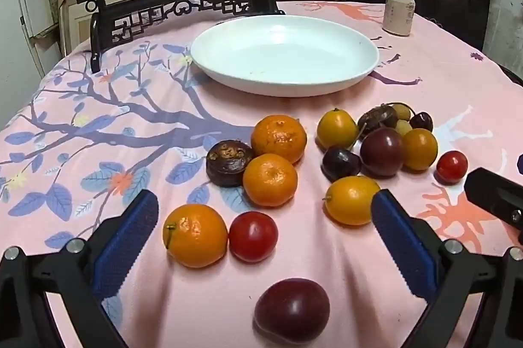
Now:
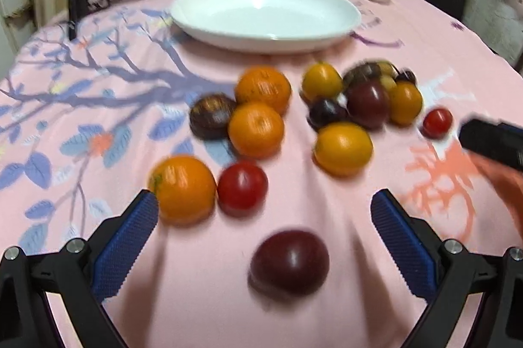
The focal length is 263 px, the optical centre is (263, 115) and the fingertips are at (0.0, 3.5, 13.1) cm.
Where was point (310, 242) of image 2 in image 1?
[313, 293]
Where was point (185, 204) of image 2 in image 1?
[197, 250]
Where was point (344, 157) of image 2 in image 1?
[354, 209]
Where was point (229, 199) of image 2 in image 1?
[240, 247]
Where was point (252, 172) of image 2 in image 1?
[263, 223]
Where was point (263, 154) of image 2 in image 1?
[275, 204]
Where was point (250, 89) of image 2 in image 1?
[265, 139]
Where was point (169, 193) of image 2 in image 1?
[182, 239]
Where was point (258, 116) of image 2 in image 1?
[271, 167]
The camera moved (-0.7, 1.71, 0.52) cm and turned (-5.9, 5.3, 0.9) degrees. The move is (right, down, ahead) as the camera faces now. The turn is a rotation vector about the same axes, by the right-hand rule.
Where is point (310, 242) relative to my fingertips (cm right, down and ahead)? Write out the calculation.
In image 1: (313, 293)
Lens distortion: too large to triangulate
Depth ≈ 10.7 cm
Right of the camera ≈ 2.1 cm
Down from the camera ≈ 5.7 cm
Offset = (right, down, depth) - fingertips = (2.1, 5.7, 10.7) - (0.0, 3.5, 13.1) = (2.1, 2.2, -2.4) cm
Between the fingers? maybe
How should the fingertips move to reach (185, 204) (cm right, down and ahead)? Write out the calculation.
In image 1: (197, 250)
Lens distortion: too large to triangulate
Depth ≈ 13.0 cm
Right of the camera ≈ -4.1 cm
Down from the camera ≈ 4.7 cm
Offset = (right, down, depth) - fingertips = (-4.1, 4.7, 13.0) - (0.0, 3.5, 13.1) = (-4.1, 1.2, -0.1) cm
Between the fingers? maybe
